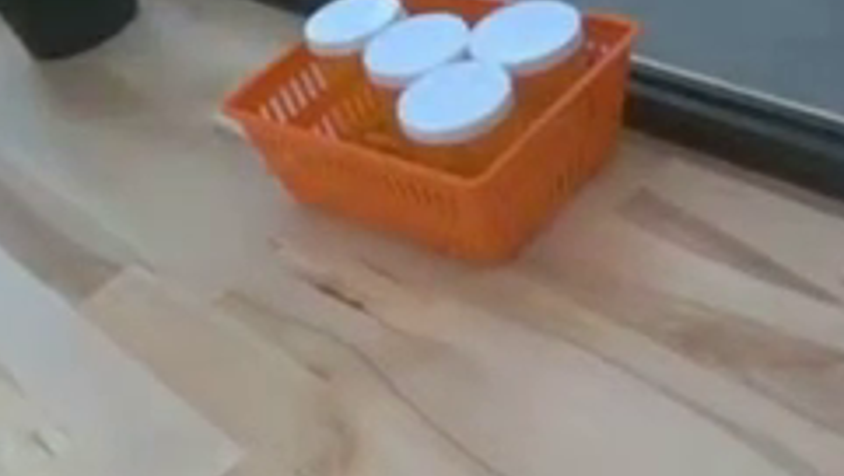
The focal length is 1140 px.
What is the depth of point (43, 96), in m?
0.71
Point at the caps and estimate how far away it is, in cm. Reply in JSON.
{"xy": [453, 99], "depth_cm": 43.9}
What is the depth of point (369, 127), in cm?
54.6
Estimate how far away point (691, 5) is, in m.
2.03
